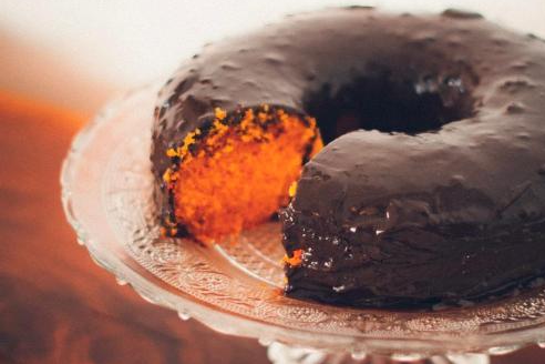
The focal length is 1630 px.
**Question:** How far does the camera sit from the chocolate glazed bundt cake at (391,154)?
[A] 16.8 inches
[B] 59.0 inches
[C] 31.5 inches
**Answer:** C

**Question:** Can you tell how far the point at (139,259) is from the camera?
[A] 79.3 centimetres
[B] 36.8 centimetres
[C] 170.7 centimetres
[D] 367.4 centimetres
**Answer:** A

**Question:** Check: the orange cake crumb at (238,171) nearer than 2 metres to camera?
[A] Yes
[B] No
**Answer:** A

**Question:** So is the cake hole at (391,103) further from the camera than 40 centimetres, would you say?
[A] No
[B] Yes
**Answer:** B

